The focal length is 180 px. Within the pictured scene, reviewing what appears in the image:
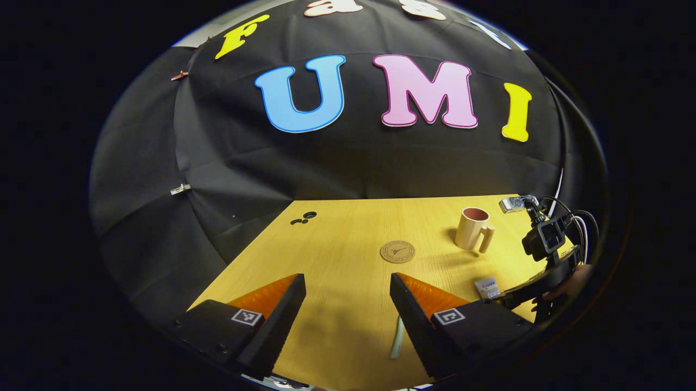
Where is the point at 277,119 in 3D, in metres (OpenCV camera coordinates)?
(-0.249, -0.322, 0.521)

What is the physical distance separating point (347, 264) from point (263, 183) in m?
0.553

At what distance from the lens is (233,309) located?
2.47 inches

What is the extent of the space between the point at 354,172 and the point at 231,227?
64.4cm

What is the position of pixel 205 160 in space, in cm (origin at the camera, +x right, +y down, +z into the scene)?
(-62.3, -19.4, 55.9)

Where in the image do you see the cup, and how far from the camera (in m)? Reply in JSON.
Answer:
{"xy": [471, 229], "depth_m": 0.329}

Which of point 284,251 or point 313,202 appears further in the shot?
point 313,202

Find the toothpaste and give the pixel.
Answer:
[488,287]

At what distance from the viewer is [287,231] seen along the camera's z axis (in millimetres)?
560

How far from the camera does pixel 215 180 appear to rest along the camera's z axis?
1.997ft

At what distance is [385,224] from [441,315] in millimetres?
485

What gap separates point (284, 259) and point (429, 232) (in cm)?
41.3

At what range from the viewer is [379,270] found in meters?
0.351

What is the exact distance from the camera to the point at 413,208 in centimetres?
61.3

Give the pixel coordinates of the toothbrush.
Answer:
(398,338)

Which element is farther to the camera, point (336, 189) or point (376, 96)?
point (336, 189)

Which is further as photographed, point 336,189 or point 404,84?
point 336,189

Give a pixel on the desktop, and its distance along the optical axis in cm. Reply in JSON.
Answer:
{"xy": [337, 239], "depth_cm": 49.5}

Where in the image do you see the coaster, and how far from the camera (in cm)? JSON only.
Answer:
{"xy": [398, 252], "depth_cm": 39.7}

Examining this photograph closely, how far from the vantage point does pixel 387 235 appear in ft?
1.566

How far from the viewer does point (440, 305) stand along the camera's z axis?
7.9 centimetres

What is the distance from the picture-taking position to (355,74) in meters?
0.423
